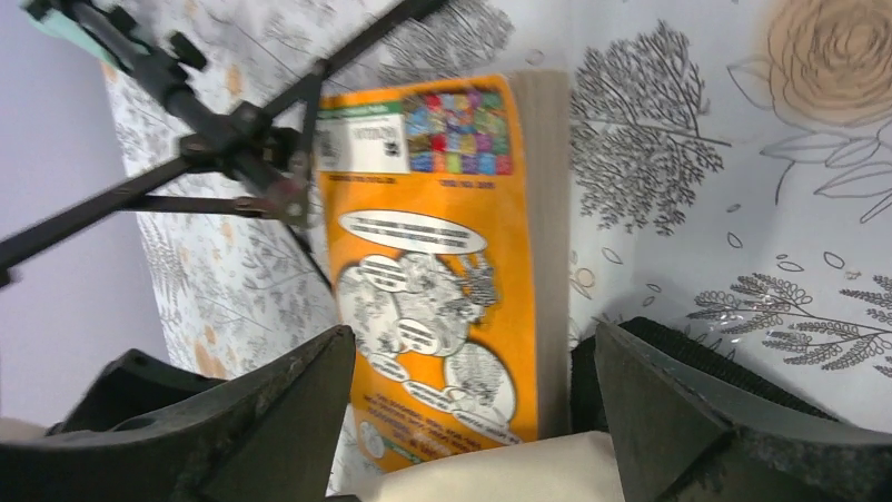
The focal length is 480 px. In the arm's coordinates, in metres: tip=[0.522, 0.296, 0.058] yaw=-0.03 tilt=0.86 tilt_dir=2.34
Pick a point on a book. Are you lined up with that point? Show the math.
Book: pixel (443, 153)
Going straight down, the gripper lands at: (524, 305)
Error right in the picture: about -0.037 m
Error up in the picture: about 0.051 m
Picture right, in the arm's axes = (cos(yaw), sin(yaw)) = (cos(-0.03), sin(-0.03)) = (1.000, -0.030)
Picture up, in the arm's axes = (-sin(yaw), cos(yaw)) = (0.030, 1.000)
Move = error right * picture right + error up * picture up = -0.037 * (1.000, -0.030) + 0.051 * (0.030, 1.000) = (-0.035, 0.052) m
Goal = tip + move = (0.522, 0.296) + (-0.035, 0.052) = (0.487, 0.348) m
Length of the move = sqrt((-0.035)^2 + 0.052^2) = 0.063 m
Lined up (within 0.02 m)? 0.063 >= 0.02, so no
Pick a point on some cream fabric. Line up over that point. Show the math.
Cream fabric: pixel (532, 489)
Going straight down, the gripper lands at: (524, 305)
Error right in the picture: about 0.015 m
Error up in the picture: about -0.063 m
Picture right, in the arm's axes = (cos(yaw), sin(yaw)) = (cos(-0.03), sin(-0.03)) = (1.000, -0.030)
Picture up, in the arm's axes = (-sin(yaw), cos(yaw)) = (0.030, 1.000)
Move = error right * picture right + error up * picture up = 0.015 * (1.000, -0.030) + (-0.063) * (0.030, 1.000) = (0.013, -0.063) m
Goal = tip + move = (0.522, 0.296) + (0.013, -0.063) = (0.535, 0.233) m
Length of the move = sqrt(0.013^2 + (-0.063)^2) = 0.064 m
Lined up to begin with (within 0.02 m)? 0.064 >= 0.02, so no
